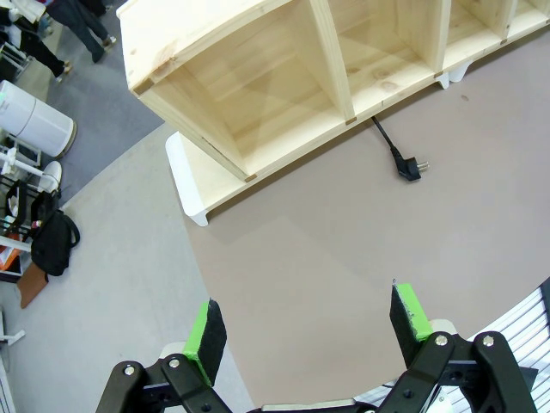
The spot at pixel 460,206 is how far from the spot at pixel 467,211? In metres, please.
Around 0.014 metres.
How far does the spot at pixel 449,207 lie from the point of view of this shot? In metres, please.
Around 0.455 metres.
Tell me the distance between the camera and the spot at pixel 113,152. In metres, please.
Around 1.944 metres.
I want to know how far the spot at pixel 333,125 is from the camera. In metres, please.
Around 0.481 metres.
Estimate how far from the lens the spot at pixel 460,206 is. In metres, please.
Around 0.449 metres.
Find the depth of the spot at pixel 467,211. In metres, please.
Around 0.444 metres.
How far does the spot at pixel 357,255 lie from the point of view of this shot? In metres, please.
Around 0.488 metres.
Could you estimate how far the spot at pixel 459,203 is from the camera? In metres, please.
Around 0.451 metres.
